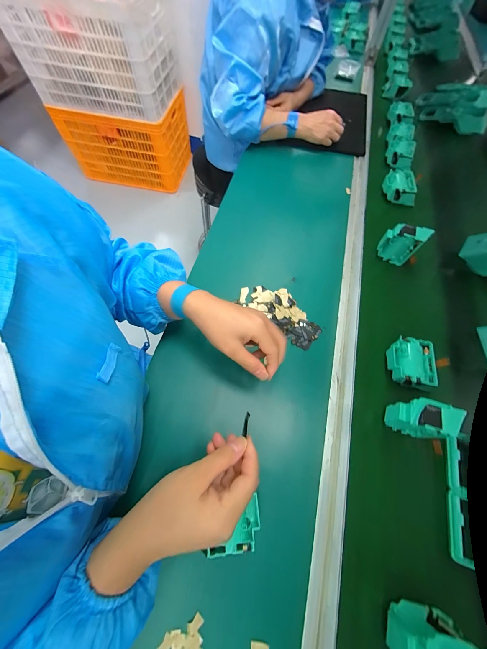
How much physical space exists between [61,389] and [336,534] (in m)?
0.38

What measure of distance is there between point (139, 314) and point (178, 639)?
0.38 meters

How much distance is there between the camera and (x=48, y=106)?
127.8 centimetres

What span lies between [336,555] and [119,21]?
1.76 meters

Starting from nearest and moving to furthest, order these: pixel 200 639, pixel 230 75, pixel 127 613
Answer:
pixel 127 613, pixel 200 639, pixel 230 75

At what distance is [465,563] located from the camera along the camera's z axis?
302mm

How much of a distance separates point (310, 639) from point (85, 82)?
1.96 meters

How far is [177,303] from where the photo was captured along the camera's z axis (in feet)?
1.06

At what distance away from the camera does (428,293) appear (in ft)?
1.74

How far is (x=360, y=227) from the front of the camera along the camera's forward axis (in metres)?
0.57

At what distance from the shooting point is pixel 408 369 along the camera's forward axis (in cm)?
39.1

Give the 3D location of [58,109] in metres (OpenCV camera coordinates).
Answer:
(-0.976, -1.135, 1.275)

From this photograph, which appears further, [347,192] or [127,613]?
[347,192]

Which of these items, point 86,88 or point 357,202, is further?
point 86,88

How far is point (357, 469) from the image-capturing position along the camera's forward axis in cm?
41.9

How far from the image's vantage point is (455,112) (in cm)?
79.7

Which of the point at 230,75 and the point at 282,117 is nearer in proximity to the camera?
the point at 230,75

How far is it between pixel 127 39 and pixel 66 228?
1380mm

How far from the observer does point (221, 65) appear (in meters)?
0.60

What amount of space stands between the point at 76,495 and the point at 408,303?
63.6cm

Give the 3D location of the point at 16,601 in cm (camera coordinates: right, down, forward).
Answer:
(-16.2, 19.7, 17.2)

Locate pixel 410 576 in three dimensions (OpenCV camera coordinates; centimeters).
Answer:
(22.0, 33.3, 31.9)

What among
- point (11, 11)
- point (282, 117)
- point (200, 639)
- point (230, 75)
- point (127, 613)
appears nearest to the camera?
point (127, 613)
